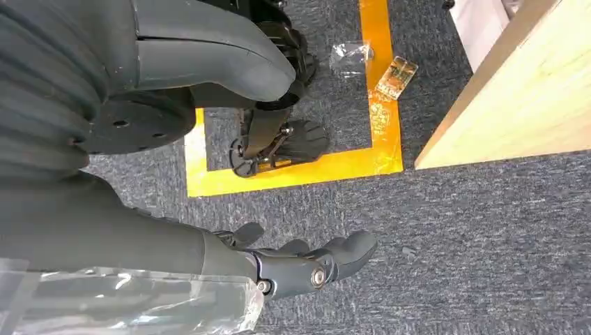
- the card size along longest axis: 8.6 centimetres
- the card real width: 5.3 centimetres
